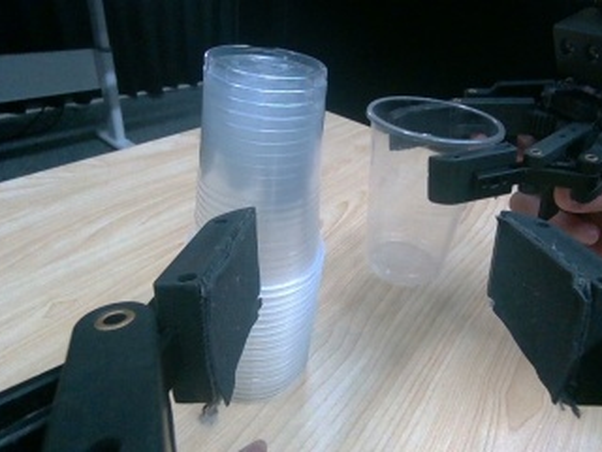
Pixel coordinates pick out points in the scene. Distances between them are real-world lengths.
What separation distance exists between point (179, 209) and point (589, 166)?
0.340 m

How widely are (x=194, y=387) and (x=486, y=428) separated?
0.228 metres

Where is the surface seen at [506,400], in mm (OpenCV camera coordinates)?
(134, 114, 254)

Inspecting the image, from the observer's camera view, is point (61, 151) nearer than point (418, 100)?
No

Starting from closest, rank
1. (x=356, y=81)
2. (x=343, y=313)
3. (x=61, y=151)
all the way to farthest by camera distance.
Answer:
(x=343, y=313), (x=356, y=81), (x=61, y=151)

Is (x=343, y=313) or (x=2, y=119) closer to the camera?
(x=343, y=313)

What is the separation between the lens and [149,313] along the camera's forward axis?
0.073 metres

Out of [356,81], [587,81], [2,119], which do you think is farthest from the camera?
[2,119]

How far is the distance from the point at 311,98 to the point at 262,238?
63 mm

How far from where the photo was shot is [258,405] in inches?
9.50

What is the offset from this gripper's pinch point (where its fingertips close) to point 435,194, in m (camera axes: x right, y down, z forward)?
(0.043, -0.022, 0.073)

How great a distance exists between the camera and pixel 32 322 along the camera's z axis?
28.0 cm

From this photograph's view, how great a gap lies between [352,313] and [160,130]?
1.929m

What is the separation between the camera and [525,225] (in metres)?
0.087

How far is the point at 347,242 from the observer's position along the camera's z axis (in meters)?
0.386

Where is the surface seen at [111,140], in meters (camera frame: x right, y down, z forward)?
(-0.790, -0.360, 1.792)

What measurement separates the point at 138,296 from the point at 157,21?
2319 millimetres

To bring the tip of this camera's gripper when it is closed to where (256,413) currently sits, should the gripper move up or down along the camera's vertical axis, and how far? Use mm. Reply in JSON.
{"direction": "down", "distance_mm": 100}

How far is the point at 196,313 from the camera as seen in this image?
0.234ft

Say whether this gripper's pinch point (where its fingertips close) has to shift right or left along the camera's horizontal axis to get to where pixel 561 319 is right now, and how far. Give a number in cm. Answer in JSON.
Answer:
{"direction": "right", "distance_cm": 2.8}

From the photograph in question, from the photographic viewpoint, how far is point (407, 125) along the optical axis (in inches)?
9.20

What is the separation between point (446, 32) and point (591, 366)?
965mm

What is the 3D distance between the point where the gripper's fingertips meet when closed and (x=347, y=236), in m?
0.283

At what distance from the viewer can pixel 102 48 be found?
5.184 ft

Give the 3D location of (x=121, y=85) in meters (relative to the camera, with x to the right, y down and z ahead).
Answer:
(-0.947, -0.744, 2.256)

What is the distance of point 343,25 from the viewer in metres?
1.089

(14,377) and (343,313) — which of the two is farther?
(343,313)
